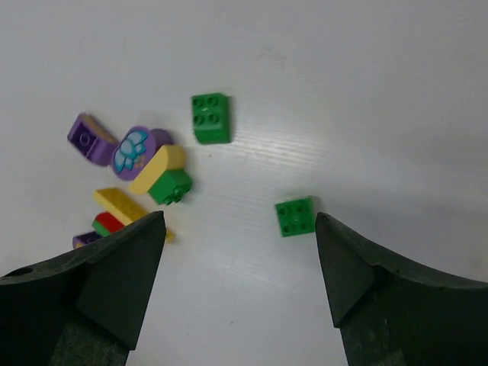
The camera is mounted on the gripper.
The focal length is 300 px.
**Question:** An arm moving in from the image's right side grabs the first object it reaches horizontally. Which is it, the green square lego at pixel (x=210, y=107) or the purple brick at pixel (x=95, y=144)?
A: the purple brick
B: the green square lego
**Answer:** B

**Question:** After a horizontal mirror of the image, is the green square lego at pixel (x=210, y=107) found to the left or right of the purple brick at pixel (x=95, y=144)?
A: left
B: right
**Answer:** A

